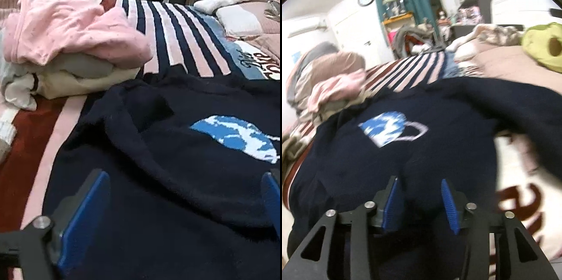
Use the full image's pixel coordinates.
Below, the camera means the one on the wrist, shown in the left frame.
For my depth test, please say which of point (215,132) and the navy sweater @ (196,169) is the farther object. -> Point (215,132)
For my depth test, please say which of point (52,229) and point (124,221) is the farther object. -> Point (124,221)
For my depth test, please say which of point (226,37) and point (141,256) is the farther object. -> Point (226,37)
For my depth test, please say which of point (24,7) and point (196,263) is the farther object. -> Point (24,7)
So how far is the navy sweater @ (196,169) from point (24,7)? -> Approximately 374mm
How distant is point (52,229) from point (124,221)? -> Approximately 171mm
